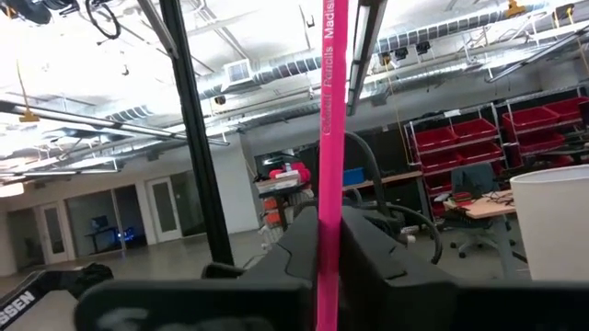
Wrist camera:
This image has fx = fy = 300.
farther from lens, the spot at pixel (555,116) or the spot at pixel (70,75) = spot at pixel (555,116)
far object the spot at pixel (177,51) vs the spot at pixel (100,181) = spot at pixel (100,181)
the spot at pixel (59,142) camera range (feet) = 15.3
